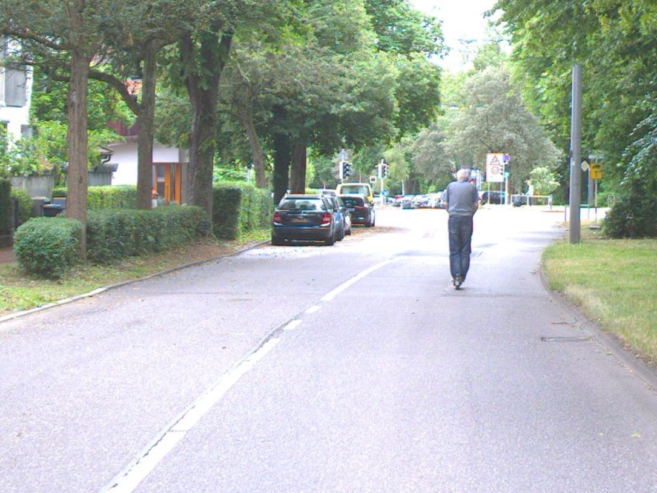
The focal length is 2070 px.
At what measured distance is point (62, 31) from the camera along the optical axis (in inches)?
1522

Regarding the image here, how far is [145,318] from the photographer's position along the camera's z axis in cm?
2378

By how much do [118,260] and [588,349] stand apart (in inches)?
663

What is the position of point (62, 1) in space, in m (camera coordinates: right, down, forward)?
(-4.43, -4.05, 34.70)

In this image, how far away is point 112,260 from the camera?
3524 cm

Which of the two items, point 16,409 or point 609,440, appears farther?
point 16,409

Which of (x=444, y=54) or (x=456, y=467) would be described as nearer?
(x=456, y=467)

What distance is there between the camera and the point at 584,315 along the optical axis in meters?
25.4

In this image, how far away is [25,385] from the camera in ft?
51.6

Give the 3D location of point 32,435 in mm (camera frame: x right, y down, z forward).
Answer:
(-1793, 1140, 12691)

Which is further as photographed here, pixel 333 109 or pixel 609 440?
pixel 333 109

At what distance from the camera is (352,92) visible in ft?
241

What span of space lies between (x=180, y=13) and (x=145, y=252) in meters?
5.21

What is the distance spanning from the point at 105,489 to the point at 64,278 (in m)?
21.3

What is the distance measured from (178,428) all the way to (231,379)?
3.33 m

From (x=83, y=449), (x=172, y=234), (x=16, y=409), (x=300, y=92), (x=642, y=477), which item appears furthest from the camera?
(x=300, y=92)

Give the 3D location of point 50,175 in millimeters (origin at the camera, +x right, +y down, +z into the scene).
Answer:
(-7488, -1897, 56362)

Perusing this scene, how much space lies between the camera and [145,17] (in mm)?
34906

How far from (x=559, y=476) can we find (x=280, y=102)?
216 feet

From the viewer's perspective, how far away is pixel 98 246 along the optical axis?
3416 centimetres

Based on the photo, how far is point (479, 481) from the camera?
10.9 m

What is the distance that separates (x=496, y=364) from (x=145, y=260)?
2001 centimetres

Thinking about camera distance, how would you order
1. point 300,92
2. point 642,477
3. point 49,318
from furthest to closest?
point 300,92, point 49,318, point 642,477
